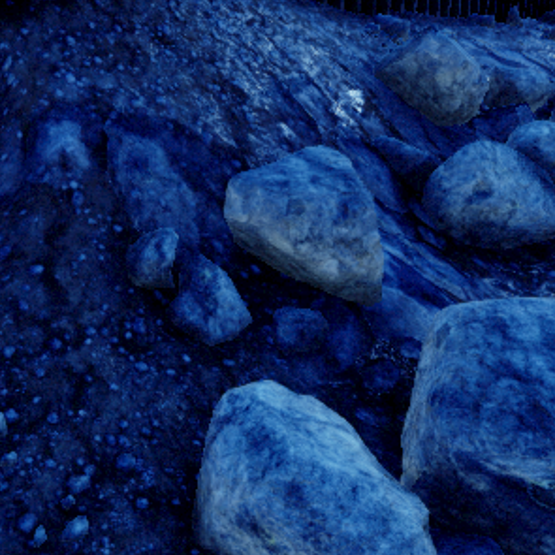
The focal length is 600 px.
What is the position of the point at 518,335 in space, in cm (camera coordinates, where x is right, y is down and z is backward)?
(95, 20, -279)

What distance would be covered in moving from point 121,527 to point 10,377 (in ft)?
3.31

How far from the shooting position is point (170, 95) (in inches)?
203

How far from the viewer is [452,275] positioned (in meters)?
5.21

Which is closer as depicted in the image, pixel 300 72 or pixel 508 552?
pixel 508 552

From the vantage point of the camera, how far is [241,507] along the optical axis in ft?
7.51

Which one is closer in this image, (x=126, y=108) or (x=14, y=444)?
(x=14, y=444)

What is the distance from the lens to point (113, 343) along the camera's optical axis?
11.5 ft

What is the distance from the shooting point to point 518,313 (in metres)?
2.88

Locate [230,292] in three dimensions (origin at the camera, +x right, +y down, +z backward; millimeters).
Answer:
(-317, 76, -3887)

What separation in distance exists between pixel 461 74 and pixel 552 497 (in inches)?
206

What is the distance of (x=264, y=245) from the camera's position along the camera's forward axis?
4012 millimetres

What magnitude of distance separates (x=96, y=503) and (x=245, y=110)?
379cm

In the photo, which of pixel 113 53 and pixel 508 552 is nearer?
pixel 508 552

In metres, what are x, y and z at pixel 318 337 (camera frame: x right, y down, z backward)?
(0.22, 0.34, -3.96)

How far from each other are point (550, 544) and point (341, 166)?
2.42 metres

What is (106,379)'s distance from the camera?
3307 mm

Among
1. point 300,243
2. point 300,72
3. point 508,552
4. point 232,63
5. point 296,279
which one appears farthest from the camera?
point 300,72

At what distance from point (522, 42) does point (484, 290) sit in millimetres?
8690

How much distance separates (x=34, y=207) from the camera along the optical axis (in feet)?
13.0

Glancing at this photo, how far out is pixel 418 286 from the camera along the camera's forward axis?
4.52m

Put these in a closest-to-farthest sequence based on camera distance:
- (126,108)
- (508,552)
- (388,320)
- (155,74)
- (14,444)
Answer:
(508,552) → (14,444) → (388,320) → (126,108) → (155,74)

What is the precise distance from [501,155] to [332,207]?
288cm
